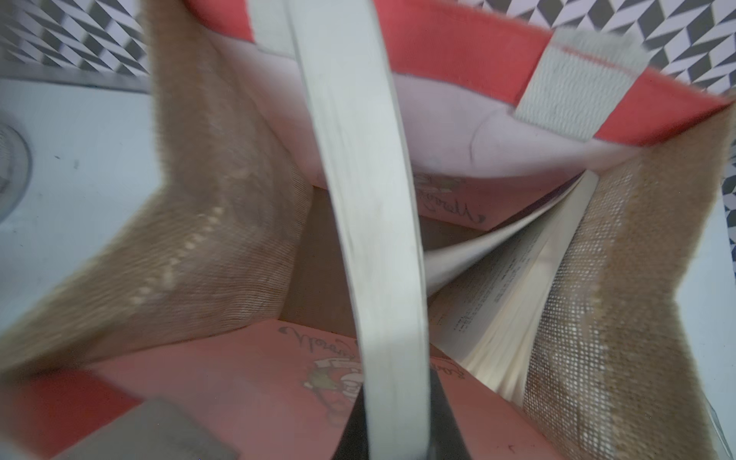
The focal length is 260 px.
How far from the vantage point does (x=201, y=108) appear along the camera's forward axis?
108 millimetres

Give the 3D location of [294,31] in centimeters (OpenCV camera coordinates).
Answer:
(-1.7, -3.8, 5.1)

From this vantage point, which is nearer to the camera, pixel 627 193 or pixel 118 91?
pixel 627 193

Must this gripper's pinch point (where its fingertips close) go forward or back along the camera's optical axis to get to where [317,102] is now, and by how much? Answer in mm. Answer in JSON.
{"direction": "back", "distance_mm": 43}

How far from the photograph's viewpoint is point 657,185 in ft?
0.39

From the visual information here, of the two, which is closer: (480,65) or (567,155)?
(480,65)

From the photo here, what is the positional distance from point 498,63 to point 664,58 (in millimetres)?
311

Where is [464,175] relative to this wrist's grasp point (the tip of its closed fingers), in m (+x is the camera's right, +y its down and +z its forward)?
(0.062, -0.092, 0.094)

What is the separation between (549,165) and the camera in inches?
6.17

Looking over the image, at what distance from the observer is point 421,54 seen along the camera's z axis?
0.11m

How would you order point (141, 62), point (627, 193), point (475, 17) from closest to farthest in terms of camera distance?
point (475, 17)
point (627, 193)
point (141, 62)

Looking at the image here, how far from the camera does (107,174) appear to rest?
0.33 metres

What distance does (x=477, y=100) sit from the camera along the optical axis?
0.13m

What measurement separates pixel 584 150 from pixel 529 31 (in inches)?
2.71

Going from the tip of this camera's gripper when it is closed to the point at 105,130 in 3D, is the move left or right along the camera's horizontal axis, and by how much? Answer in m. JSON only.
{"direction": "left", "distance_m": 0.362}

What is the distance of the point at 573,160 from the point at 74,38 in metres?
0.53

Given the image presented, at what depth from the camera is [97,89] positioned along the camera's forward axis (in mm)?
346

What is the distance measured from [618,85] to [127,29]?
1.449 feet

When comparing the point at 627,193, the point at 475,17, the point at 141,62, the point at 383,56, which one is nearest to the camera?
the point at 383,56

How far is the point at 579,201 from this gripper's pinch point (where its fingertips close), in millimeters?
139

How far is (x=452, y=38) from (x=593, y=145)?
91 millimetres

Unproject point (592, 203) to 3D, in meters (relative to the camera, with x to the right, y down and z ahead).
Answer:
(0.120, -0.017, 0.144)

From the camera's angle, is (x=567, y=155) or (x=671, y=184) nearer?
(x=671, y=184)

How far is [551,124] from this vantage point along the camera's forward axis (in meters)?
0.13

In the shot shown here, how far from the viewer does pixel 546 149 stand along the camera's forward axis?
14.5 cm

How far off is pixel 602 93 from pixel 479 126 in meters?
0.05

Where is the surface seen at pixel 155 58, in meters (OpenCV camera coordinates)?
(-0.080, -0.059, 0.091)
